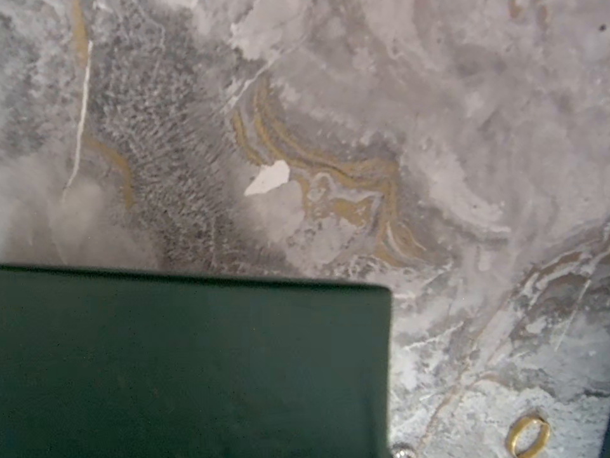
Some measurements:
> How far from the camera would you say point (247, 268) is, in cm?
~12.1 cm
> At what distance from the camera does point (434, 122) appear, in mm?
~139 mm
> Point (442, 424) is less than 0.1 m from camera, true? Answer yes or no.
No
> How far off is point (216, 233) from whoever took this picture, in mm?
~113 mm
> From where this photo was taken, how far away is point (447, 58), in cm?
~13.4 cm
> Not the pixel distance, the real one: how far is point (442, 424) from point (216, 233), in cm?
~12.1 cm
